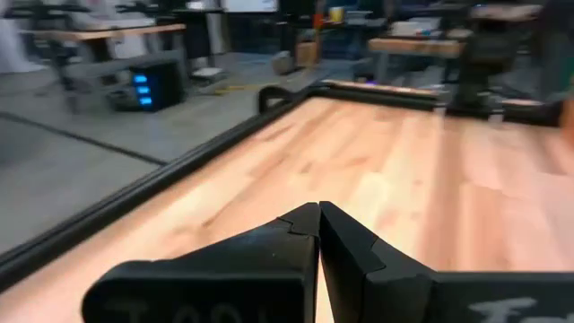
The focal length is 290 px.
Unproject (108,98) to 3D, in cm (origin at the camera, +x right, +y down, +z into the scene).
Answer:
(-199.2, -72.4, 315.4)

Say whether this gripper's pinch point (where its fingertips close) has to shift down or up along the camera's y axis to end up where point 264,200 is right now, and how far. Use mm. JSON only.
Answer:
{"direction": "down", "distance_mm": 28}

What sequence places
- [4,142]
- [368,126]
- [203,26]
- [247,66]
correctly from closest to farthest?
[368,126] < [4,142] < [203,26] < [247,66]

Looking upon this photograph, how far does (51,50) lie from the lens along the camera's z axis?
2.966 meters

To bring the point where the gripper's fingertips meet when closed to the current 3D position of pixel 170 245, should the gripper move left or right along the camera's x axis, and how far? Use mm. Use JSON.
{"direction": "left", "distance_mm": 139}

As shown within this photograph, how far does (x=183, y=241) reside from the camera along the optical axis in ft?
1.041

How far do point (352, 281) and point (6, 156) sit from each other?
10.419 feet

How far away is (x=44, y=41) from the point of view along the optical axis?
2938 millimetres

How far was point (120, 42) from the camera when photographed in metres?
3.144

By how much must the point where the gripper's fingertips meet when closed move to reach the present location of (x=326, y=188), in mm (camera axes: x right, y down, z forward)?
(41, 15, 292)

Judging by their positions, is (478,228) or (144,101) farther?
(144,101)

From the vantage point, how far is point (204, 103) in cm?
348.0

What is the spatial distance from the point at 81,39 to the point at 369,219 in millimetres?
3303

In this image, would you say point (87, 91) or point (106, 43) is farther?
point (87, 91)

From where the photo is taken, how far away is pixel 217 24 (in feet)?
15.526

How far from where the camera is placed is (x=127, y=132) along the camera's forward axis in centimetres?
271.8

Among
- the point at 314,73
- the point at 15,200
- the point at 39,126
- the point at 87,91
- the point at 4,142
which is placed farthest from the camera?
the point at 314,73

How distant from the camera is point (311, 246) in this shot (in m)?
0.070

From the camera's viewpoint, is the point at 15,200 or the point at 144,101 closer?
the point at 15,200

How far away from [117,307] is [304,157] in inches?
17.69

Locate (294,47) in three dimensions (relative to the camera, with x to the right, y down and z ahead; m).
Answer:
(0.079, -1.959, 4.845)

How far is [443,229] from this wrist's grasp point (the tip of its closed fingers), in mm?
281

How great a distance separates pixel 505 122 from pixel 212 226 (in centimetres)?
63.3

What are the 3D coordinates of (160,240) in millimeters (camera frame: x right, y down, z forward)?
(-144, 84, 320)

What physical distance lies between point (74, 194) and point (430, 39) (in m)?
2.554

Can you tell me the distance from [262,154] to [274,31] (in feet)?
16.128

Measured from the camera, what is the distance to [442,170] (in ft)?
1.442
